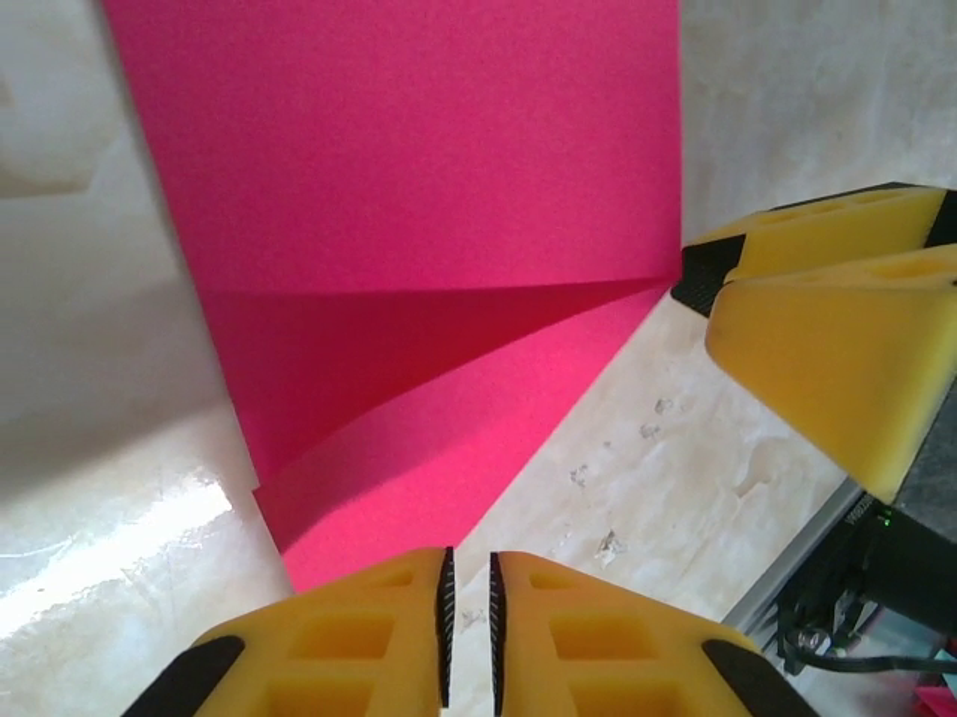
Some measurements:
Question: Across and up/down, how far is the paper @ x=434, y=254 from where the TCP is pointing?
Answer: left: 0.9 cm, up: 3.4 cm

